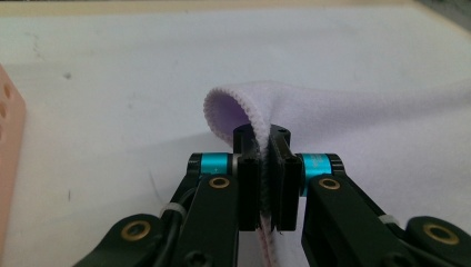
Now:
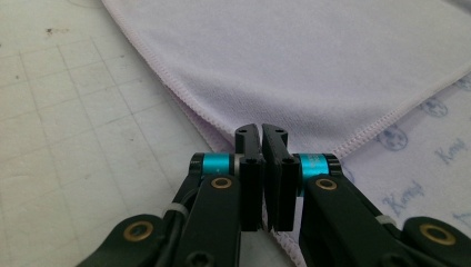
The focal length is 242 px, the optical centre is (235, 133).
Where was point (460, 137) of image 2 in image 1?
out of view
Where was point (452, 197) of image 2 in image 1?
out of view
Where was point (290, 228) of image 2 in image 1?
on the gripper
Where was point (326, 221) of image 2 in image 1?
on the gripper
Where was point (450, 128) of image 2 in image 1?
out of view
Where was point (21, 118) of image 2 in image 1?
out of view
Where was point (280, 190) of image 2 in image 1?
on the gripper
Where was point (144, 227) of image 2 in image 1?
on the gripper
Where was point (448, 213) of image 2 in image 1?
out of view
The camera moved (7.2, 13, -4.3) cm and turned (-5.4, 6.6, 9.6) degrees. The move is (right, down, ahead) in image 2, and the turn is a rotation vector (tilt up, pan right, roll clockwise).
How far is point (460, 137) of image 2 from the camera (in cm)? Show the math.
Match in image 1: out of view, so can't triangulate
Depth by eye ≈ 15.7 cm
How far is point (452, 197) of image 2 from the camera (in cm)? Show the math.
Match in image 1: out of view, so can't triangulate
Depth by eye ≈ 13.0 cm
